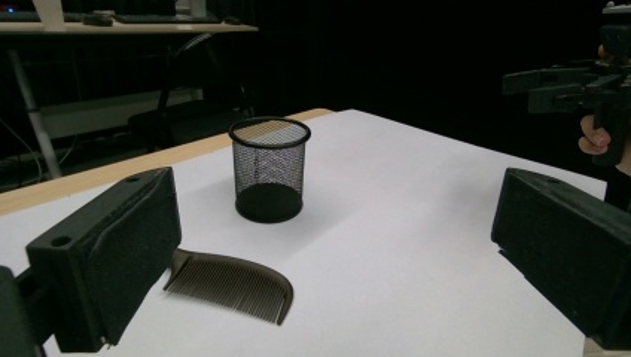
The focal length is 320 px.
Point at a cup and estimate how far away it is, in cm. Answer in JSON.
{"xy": [279, 165], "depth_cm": 33.9}
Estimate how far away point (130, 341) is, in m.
0.236
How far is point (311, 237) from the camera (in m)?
0.356
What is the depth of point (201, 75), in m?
1.093
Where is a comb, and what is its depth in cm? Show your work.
Location: (231, 281)
Edges: (224, 305), (238, 259)
Size in pixels = √((238 - 224)² + (305 - 259)²) = 48 px
True size ≈ 4.4 cm
Distance = focal length · true size / size in pixels = 320 · 4.4 / 48 = 29.3 cm
